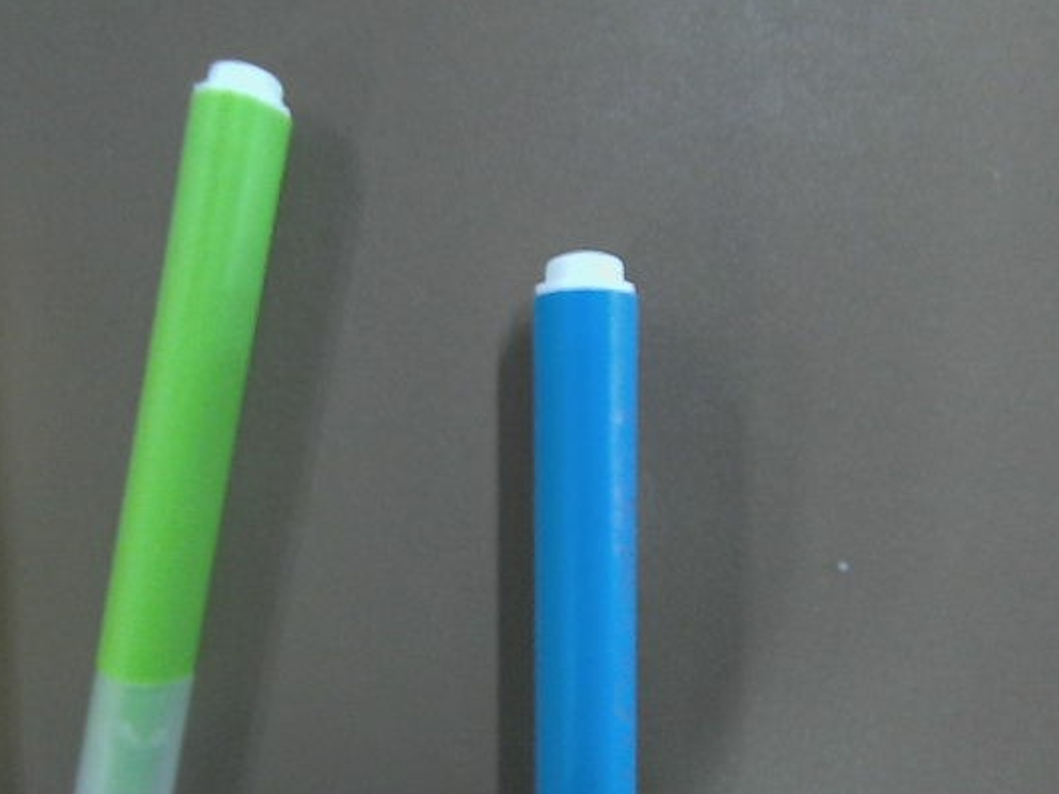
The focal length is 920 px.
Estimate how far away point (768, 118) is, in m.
0.17
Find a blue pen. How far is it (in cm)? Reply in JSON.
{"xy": [585, 308], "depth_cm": 14.4}
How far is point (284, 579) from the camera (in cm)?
17.5
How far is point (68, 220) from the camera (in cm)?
17.5
